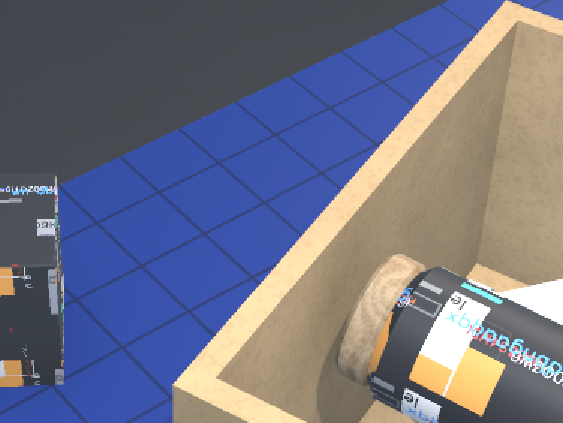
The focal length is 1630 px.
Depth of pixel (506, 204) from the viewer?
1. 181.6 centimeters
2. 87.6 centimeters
2.
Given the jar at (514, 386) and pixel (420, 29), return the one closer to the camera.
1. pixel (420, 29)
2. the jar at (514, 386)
2.
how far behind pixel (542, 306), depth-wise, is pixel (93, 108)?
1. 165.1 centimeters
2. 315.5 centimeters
1.
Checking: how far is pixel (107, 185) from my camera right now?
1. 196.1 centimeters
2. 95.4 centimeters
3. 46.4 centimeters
2.
